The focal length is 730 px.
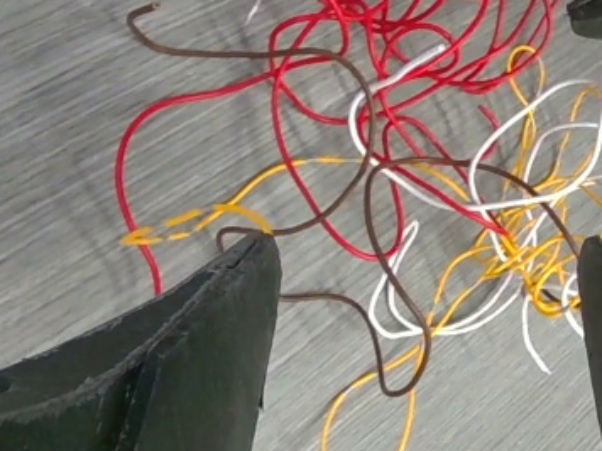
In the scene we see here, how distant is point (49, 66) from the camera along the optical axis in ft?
0.706

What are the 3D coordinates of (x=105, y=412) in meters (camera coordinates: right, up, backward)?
(-0.018, -0.018, -0.077)

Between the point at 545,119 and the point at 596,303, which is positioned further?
the point at 545,119

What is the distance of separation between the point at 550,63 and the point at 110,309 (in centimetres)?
18.6

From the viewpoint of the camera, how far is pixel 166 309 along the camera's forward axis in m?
0.108

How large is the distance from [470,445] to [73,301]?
6.65 inches

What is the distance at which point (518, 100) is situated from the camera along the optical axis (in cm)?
28.0

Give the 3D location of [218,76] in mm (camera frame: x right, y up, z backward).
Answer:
(-25, 46, -233)

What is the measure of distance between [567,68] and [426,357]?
131mm

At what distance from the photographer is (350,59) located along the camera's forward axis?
0.249m

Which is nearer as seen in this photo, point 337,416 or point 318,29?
point 318,29

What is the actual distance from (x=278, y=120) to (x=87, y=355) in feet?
0.512

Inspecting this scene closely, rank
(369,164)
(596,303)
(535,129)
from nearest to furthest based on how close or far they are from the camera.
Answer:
(596,303) < (369,164) < (535,129)

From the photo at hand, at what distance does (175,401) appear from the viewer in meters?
0.095

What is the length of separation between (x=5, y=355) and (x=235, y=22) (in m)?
0.115

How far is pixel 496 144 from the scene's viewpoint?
28.0 cm

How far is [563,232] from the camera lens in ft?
0.981

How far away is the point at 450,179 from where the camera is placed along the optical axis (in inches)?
10.76

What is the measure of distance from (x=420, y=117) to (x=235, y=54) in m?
0.072

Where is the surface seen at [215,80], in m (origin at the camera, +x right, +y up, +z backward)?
(-0.025, 0.045, -0.233)

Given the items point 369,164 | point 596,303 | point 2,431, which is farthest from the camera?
point 369,164

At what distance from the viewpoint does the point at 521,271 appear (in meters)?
0.293

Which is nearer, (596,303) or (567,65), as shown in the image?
(596,303)
